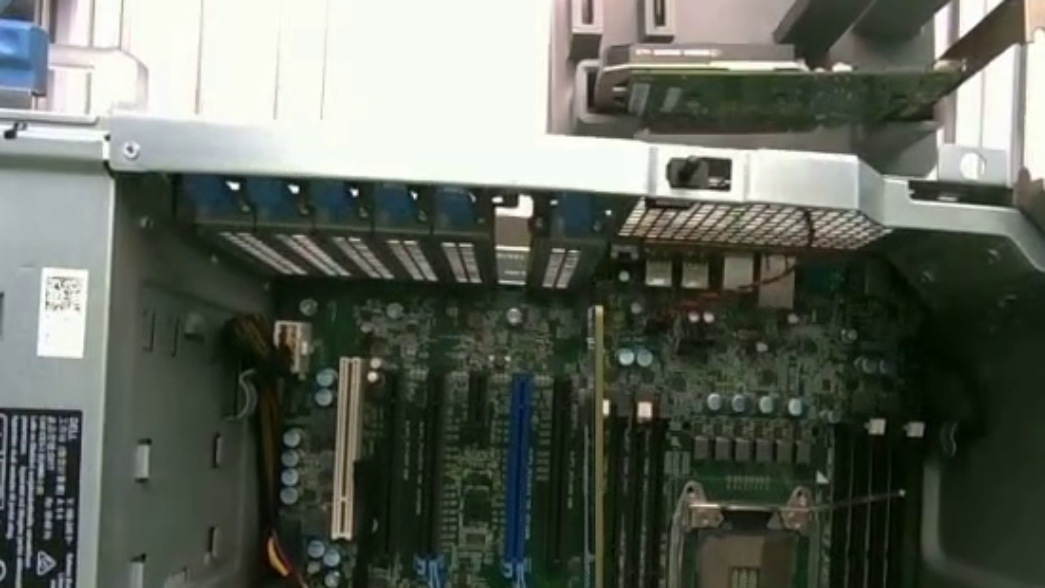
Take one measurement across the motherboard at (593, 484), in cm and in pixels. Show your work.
Real span: about 30.4 cm
Edges: (284, 508), (893, 462)
Span in pixels = sqrt((893 - 284)^2 + (508 - 462)^2) = 611 px
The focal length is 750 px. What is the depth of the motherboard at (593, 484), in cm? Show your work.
Depth = focal length * real span / span in pixels = 750 * 30.4 / 611 = 37.3 cm
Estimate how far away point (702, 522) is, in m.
0.370
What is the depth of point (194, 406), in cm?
28.2
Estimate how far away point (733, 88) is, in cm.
32.9
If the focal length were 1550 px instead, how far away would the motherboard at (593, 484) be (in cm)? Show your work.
Depth = focal length * real span / span in pixels = 1550 * 30.4 / 611 = 77.1 cm
